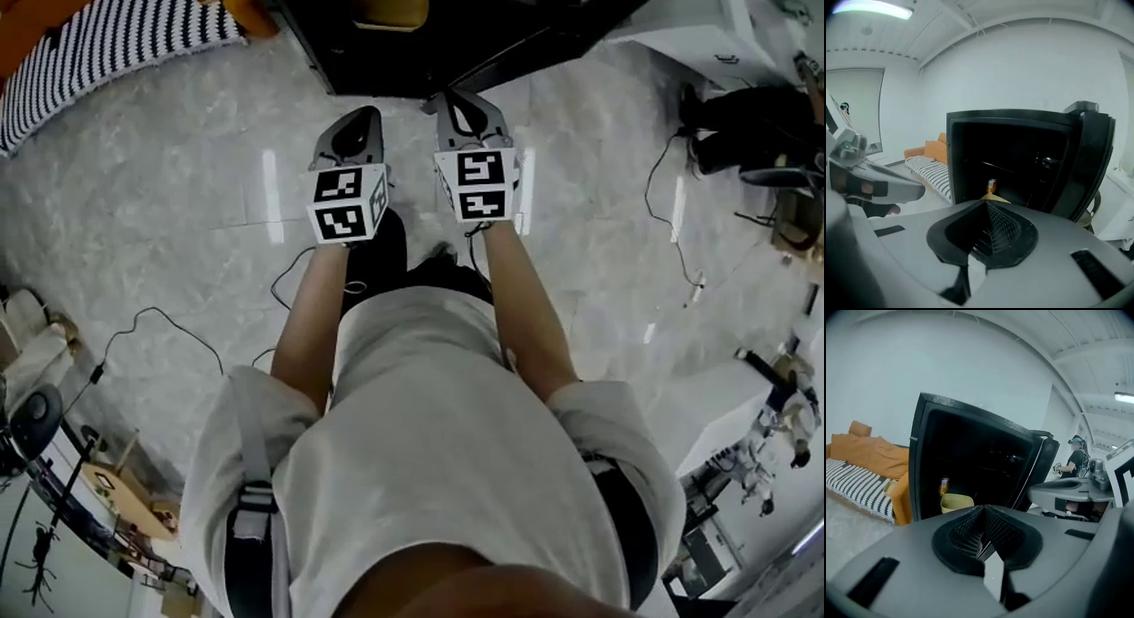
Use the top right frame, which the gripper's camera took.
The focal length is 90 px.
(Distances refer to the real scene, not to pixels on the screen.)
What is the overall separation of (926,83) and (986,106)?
1.657 meters

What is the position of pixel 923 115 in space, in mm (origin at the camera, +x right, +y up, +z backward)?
(-1251, 839, -1757)

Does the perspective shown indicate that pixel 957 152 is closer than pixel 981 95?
Yes

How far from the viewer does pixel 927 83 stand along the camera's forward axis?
1569 millimetres

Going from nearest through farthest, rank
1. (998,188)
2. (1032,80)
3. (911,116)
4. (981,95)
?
(998,188), (1032,80), (981,95), (911,116)

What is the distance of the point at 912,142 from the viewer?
81.03 inches

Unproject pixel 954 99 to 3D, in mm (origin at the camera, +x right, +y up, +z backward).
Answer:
(-417, 859, -1307)

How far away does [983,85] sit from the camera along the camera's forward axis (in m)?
1.058

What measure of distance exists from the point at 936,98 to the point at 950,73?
1.727ft

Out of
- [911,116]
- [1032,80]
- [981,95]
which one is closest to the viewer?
[1032,80]

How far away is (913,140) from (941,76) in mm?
1605

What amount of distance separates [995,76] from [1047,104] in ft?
2.543

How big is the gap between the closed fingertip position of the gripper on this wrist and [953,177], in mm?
270

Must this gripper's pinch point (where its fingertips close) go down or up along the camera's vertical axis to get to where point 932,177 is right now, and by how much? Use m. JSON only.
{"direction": "down", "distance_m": 0.229}

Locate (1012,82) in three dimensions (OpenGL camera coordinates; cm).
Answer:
(37.0, 84.7, -86.9)

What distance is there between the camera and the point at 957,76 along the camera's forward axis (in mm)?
1219

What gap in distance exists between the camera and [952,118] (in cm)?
28.7

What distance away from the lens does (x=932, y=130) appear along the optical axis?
5.505 feet

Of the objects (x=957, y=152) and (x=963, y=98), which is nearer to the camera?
(x=957, y=152)

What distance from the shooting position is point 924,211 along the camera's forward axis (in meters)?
0.884

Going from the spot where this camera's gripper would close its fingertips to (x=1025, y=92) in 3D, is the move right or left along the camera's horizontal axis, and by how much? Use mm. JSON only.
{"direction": "right", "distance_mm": 497}

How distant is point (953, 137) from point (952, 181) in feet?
0.576

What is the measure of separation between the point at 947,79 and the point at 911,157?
152.3 cm

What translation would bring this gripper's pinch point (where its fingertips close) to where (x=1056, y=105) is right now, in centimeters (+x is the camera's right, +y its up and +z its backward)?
(66.3, 49.3, -47.8)

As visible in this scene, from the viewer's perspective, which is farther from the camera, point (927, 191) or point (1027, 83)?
point (927, 191)

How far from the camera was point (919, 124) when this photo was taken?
1868 millimetres

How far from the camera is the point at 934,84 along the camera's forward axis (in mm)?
1480
